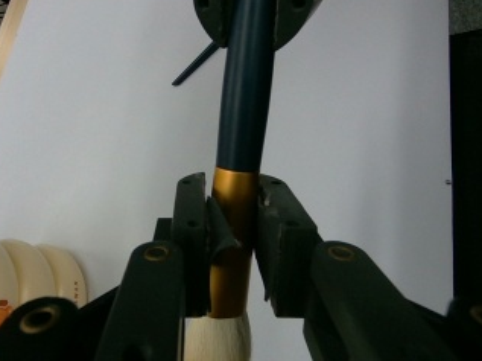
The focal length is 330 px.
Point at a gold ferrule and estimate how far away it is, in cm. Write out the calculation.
Location: (234, 192)
Edge pixels: (231, 318), (235, 173)
Apparent span = √((235 - 231)² + (318 - 173)²) = 145 px
Physical span ≈ 3.9 cm
Distance = focal length · physical span / apparent span = 330 · 3.9 / 145 = 8.9 cm
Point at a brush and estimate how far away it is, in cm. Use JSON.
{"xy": [219, 335], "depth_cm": 8.8}
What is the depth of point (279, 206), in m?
0.078
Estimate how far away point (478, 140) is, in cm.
21.2
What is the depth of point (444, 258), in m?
0.182
